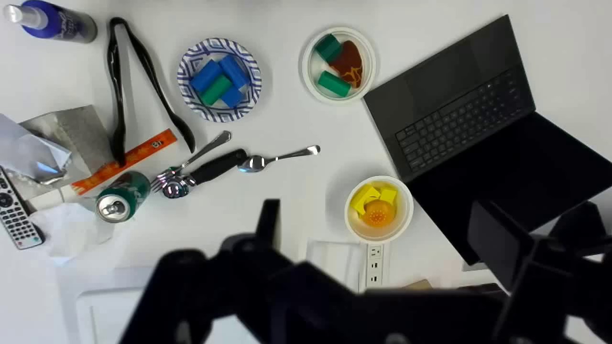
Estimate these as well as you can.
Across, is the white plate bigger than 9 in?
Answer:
No.
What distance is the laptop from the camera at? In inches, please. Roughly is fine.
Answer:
30 in.
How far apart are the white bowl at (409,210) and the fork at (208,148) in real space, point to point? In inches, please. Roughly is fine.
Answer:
18 in.
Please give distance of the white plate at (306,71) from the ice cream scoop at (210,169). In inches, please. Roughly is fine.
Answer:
11 in.
